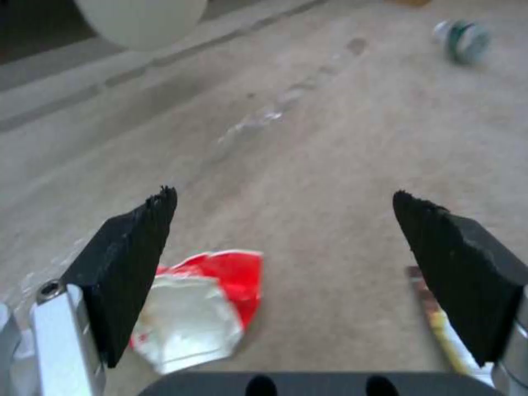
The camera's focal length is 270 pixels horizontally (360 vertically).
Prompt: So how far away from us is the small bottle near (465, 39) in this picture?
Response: 0.612 m

